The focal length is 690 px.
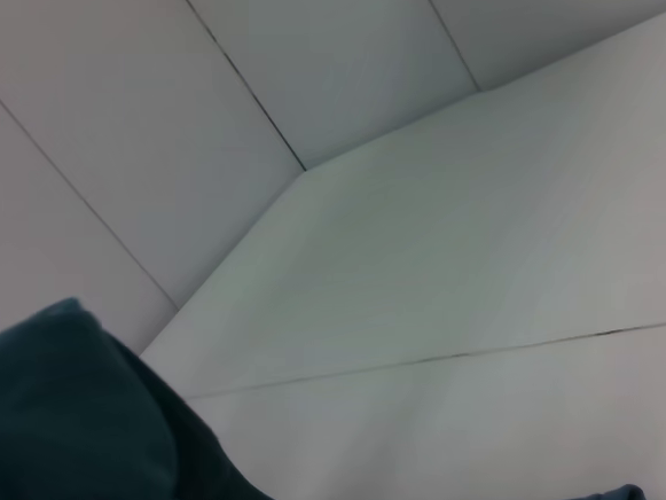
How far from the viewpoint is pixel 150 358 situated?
0.939m

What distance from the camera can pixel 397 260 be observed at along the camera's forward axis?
71.9 centimetres

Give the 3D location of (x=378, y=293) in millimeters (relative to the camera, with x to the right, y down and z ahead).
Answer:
(45, 42, 683)

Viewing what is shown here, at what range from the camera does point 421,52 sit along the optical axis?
103.8 centimetres

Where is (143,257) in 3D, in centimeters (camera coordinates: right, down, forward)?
(-28.5, 1.1, 104.7)

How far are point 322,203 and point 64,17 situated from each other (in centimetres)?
45.4

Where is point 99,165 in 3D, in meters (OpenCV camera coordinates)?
(-0.340, -0.123, 1.015)

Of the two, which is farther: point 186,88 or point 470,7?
point 186,88

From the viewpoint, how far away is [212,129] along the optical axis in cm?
116.9

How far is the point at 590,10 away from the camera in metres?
0.897

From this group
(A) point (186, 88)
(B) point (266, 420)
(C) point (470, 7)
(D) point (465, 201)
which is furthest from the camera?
(A) point (186, 88)

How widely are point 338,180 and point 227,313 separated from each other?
1.051 ft

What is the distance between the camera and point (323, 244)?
35.40 inches

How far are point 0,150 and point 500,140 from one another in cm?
64.0

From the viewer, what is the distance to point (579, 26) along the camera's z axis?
91.6cm

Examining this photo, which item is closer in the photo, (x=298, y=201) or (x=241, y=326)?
(x=241, y=326)

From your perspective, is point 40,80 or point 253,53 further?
point 253,53

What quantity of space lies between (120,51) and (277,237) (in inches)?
14.61

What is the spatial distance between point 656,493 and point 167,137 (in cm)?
93.0

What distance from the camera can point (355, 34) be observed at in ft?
3.508

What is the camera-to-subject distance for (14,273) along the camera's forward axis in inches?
35.87

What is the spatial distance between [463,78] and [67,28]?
0.578 meters

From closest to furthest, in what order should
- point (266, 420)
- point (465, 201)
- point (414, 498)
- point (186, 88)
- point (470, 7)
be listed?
point (414, 498), point (266, 420), point (465, 201), point (470, 7), point (186, 88)
